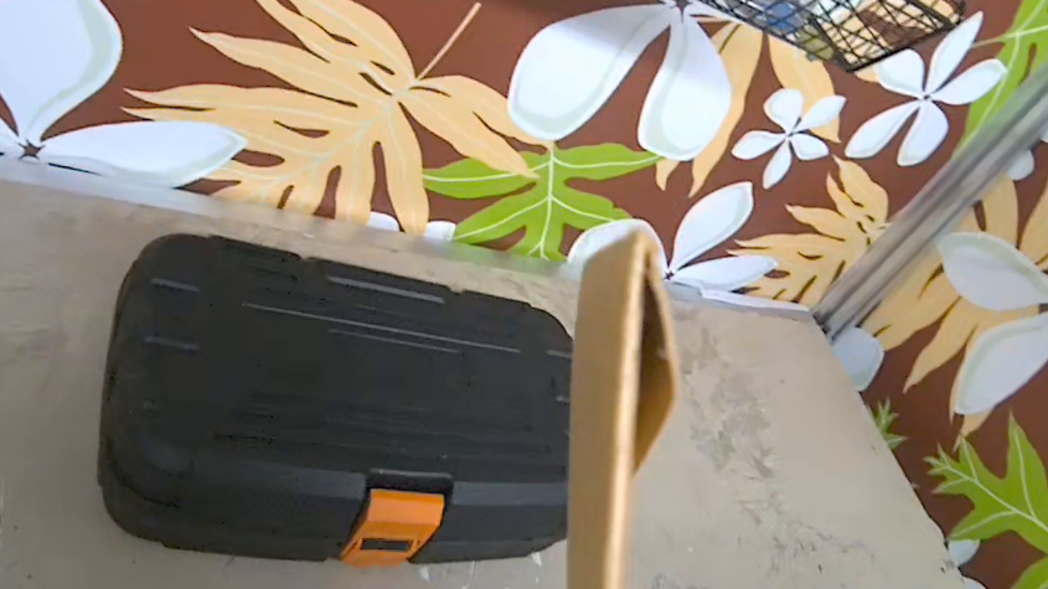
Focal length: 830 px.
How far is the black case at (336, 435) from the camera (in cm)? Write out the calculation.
Actual size ~ 13.8 cm
Edges: (323, 558), (356, 268)
Size in pixels = sqrt((356 - 323)**2 + (558 - 268)**2) = 292 px
Depth = focal length * actual size / size in pixels = 830 * 13.8 / 292 = 39.2 cm
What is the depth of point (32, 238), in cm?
43.1
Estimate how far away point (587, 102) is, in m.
0.593
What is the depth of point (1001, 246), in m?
0.763
